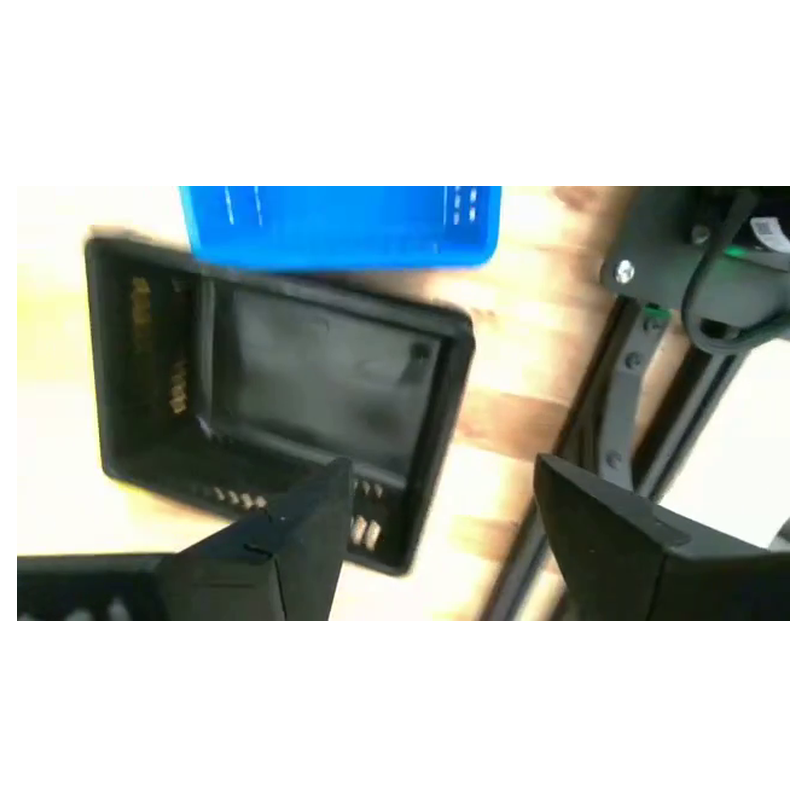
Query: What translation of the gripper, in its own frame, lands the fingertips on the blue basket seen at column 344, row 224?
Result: Left: 0.046 meters, up: 0.073 meters, forward: 0.133 meters.
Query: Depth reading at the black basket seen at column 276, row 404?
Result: 0.250 meters.
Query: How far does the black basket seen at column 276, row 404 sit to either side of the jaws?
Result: Left: 0.096 meters.
